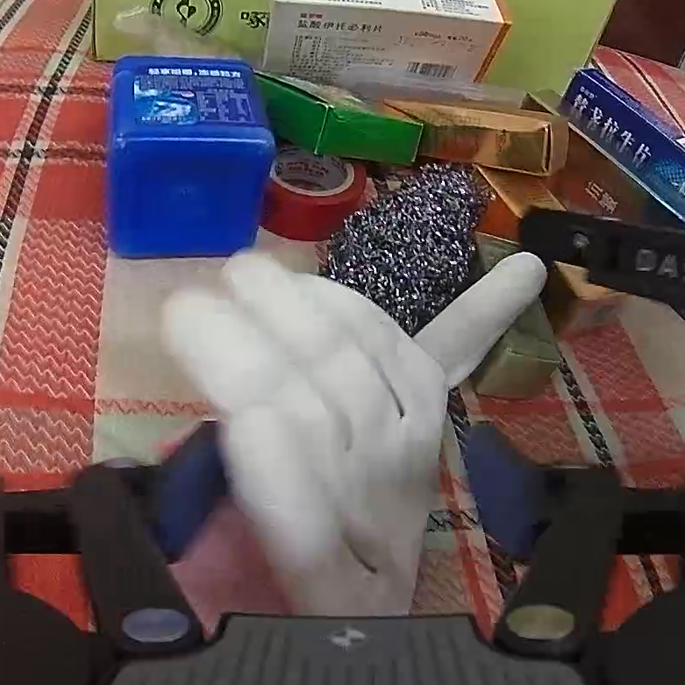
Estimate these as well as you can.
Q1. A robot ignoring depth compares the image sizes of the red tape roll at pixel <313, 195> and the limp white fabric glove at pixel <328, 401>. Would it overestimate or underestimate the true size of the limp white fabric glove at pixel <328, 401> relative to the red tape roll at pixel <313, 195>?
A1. Overestimate.

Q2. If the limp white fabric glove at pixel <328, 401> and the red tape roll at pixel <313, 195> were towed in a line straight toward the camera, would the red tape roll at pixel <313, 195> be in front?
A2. No.

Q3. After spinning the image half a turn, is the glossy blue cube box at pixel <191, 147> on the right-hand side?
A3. Yes.

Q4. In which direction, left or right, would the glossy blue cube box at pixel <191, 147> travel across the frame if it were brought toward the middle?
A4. Right.

